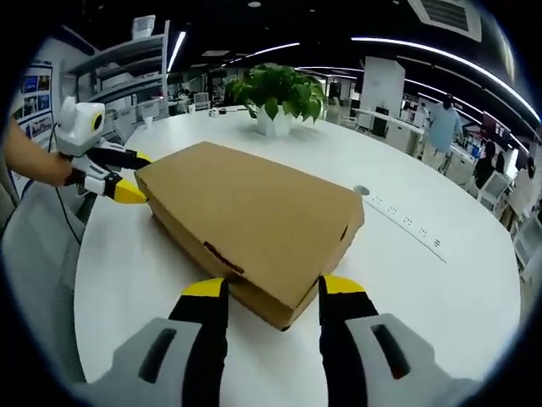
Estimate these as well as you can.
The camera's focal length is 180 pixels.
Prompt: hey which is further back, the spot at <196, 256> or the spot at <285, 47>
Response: The spot at <285, 47>

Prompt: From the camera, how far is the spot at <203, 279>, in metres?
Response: 0.19 m

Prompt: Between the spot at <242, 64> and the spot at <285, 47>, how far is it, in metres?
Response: 1.81 m

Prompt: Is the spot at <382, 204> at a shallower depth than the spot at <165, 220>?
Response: Nope

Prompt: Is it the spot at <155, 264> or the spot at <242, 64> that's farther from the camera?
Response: The spot at <242, 64>

